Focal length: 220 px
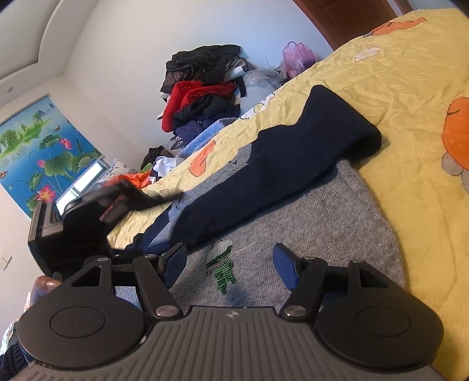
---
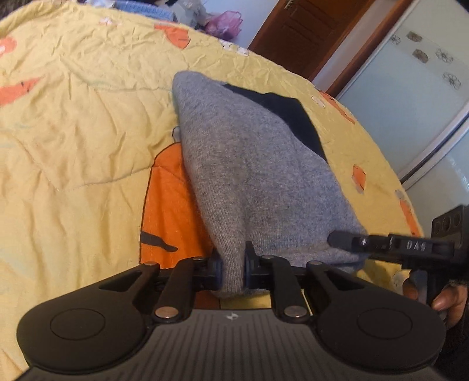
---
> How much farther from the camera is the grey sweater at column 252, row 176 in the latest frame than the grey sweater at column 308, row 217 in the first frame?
2.8 cm
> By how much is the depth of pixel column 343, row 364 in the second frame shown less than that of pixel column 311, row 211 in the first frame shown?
12.2 cm
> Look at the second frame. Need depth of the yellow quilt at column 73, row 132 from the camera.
15.7 cm
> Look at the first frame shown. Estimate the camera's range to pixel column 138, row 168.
269.8 cm
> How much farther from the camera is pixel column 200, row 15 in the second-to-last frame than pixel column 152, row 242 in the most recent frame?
146.1 cm
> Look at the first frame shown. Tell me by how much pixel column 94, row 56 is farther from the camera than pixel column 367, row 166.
183.0 cm
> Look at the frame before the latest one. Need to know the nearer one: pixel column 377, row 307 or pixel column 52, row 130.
pixel column 377, row 307
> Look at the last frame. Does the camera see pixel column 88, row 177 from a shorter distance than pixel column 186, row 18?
yes
